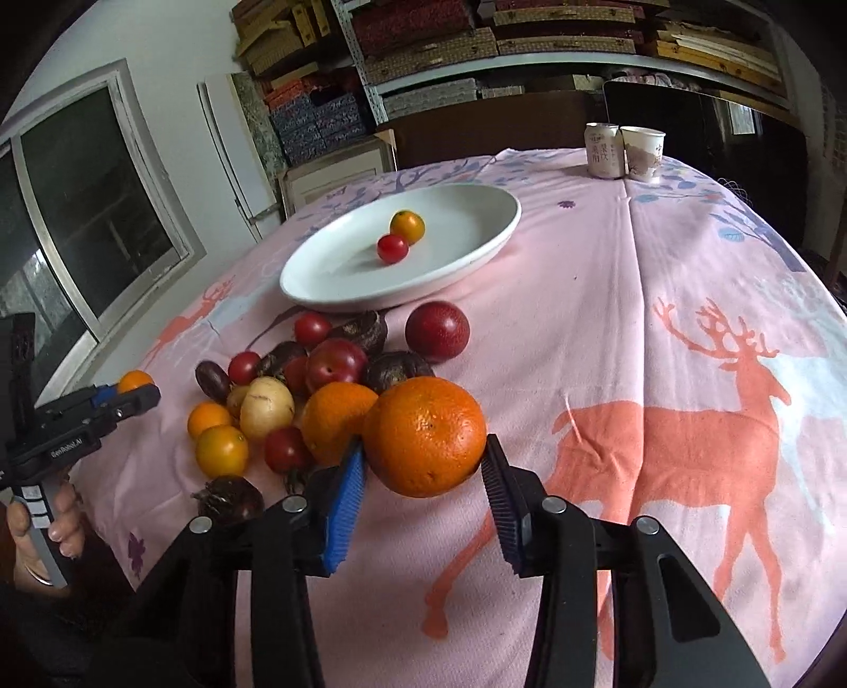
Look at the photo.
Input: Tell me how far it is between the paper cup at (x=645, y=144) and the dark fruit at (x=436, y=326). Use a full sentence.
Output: Measured point to point, the paper cup at (x=645, y=144) and the dark fruit at (x=436, y=326) are 45 cm apart.
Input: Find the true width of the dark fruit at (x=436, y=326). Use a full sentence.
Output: The breadth of the dark fruit at (x=436, y=326) is about 4 cm.
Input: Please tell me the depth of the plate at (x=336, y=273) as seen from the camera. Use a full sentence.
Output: From where the picture was taken, the plate at (x=336, y=273) is about 34 cm away.
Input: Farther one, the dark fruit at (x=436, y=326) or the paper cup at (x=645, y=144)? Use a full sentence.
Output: Comparing the paper cup at (x=645, y=144) and the dark fruit at (x=436, y=326), the more distant object is the paper cup.
